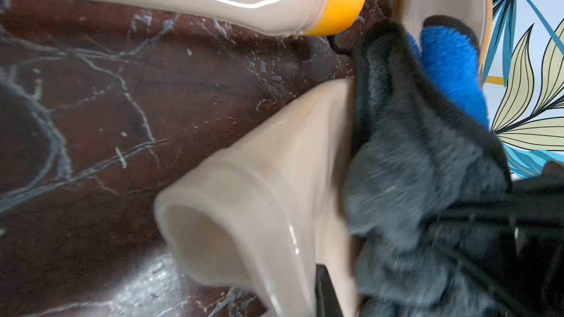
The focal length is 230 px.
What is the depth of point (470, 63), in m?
0.12
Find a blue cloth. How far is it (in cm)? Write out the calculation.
Location: (448, 58)
Endpoints: (431, 26), (488, 127)
Size in pixels = √((488 − 431)² + (127 − 26)²) = 116 px
Actual size ≈ 6.0 cm
Depth = focal length × actual size ÷ size in pixels = 230 × 6.0 ÷ 116 = 11.9 cm
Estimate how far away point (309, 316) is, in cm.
6.9
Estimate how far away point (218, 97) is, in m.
0.13
